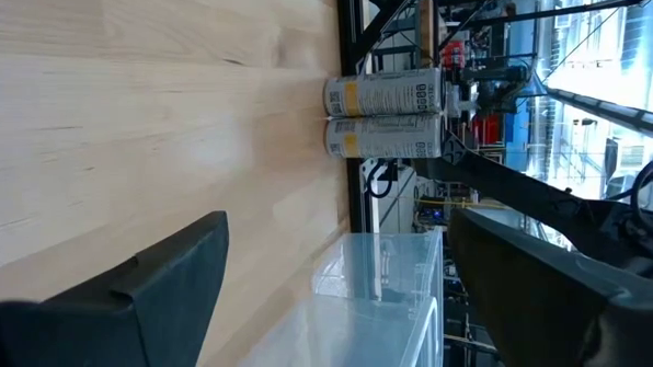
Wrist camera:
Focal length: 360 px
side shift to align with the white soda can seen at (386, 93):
Right 4in
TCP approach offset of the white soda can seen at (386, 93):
14in
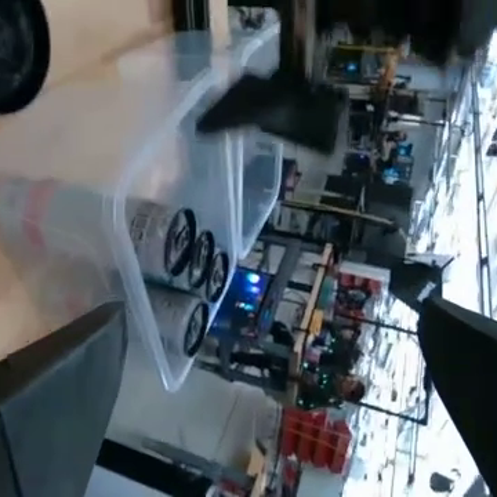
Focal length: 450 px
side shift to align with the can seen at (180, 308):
Left 2in
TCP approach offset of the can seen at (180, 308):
10in
